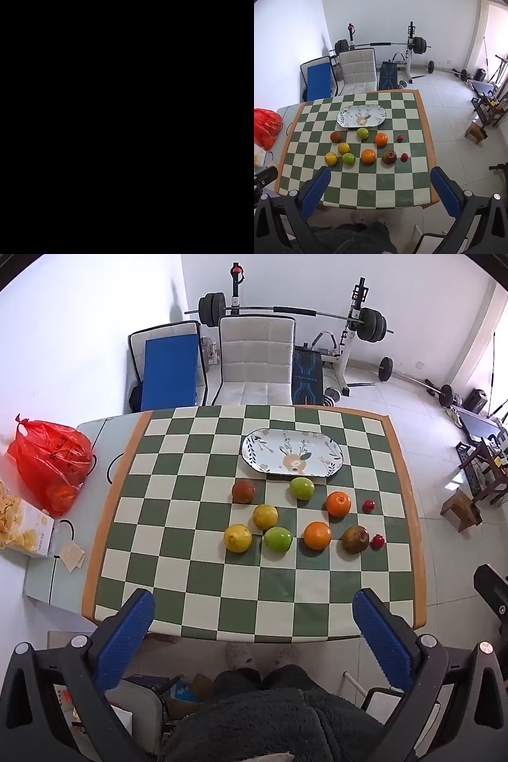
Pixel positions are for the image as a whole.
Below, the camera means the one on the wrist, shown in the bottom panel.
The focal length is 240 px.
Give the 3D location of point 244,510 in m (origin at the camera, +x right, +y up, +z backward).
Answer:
(-0.024, -0.007, -0.585)

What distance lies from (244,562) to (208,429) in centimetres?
42.2

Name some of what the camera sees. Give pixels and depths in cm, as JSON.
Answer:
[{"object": "oval floral plate", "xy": [292, 454], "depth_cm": 65.2}, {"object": "orange", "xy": [338, 504], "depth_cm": 54.6}, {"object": "green-and-white checked table", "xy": [189, 617], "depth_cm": 47.2}, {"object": "dark red-brown fruit", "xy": [244, 491], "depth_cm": 55.6}, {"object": "green apple", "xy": [301, 487], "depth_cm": 56.3}, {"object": "lemon", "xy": [265, 516], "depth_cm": 52.8}]

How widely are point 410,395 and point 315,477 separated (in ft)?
7.840

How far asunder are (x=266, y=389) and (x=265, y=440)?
0.753m

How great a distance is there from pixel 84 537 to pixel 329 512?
0.667 metres

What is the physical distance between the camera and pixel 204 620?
47.1cm

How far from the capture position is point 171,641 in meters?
1.022

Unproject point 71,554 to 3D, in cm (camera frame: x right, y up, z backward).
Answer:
(-51.5, -12.4, -52.3)

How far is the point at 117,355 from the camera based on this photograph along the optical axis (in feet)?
3.013

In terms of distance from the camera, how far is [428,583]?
1.179 metres

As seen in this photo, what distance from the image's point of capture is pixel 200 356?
1116 millimetres

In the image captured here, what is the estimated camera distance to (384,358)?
1.892 m

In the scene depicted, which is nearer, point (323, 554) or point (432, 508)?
point (323, 554)

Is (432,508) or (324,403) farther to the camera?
(324,403)

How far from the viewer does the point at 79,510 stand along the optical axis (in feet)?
1.924

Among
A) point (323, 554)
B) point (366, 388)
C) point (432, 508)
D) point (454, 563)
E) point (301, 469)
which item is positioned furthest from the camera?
point (366, 388)

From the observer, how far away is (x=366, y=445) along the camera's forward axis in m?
0.685
